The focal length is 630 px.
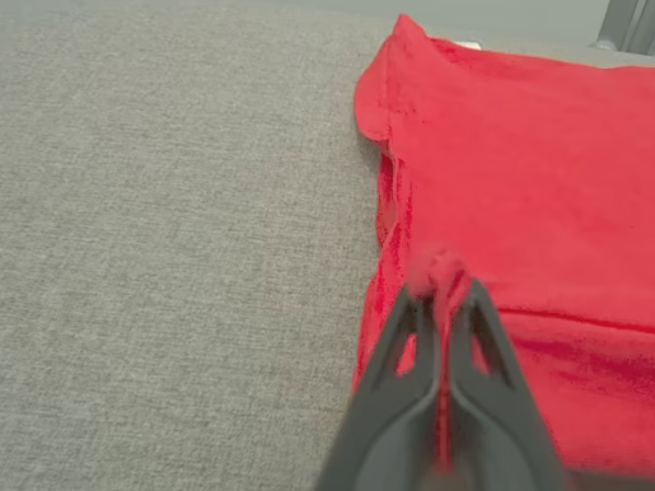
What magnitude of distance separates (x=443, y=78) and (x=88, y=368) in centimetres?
21.3

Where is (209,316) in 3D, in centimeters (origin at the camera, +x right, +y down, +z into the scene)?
(-3.9, 2.4, 21.8)

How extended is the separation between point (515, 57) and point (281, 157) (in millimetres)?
156

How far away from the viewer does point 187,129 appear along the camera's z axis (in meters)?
0.295

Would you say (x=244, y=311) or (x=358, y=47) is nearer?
(x=244, y=311)

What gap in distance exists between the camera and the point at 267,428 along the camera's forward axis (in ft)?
0.623

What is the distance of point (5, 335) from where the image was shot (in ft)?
0.710

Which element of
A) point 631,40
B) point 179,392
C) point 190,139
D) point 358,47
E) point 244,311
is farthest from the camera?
point 631,40

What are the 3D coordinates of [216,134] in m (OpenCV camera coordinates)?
(-0.049, -0.051, 0.292)

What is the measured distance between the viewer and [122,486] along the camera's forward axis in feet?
0.589

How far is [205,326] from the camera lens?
0.215 meters

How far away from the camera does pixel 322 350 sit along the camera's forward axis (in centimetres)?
20.7

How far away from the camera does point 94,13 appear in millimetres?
393

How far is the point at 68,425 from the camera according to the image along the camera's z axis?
193 millimetres

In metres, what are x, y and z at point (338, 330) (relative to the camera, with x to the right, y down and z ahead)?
(0.004, 0.029, 0.213)

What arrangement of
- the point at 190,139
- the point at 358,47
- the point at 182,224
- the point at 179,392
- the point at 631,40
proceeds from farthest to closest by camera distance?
the point at 631,40
the point at 358,47
the point at 190,139
the point at 182,224
the point at 179,392

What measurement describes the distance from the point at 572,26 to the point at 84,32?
1.711 feet

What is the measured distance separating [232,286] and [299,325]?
0.097 feet

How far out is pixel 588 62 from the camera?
35.9 cm

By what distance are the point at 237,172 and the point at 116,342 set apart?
3.61 inches

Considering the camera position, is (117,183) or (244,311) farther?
(117,183)

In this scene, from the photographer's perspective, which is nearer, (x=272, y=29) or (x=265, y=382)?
(x=265, y=382)

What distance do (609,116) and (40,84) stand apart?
0.286 metres
